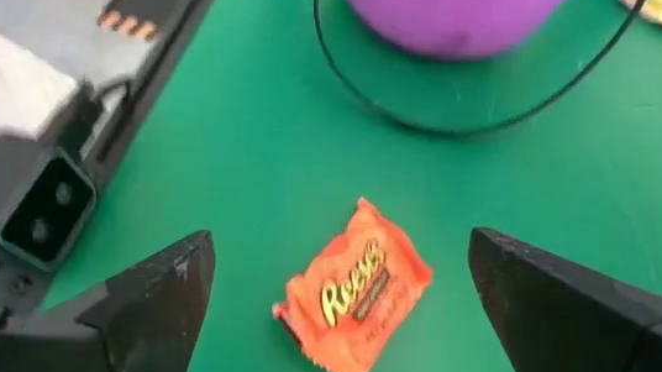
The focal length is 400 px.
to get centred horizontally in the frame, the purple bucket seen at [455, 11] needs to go left.
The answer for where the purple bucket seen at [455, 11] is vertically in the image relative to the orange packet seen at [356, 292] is up.
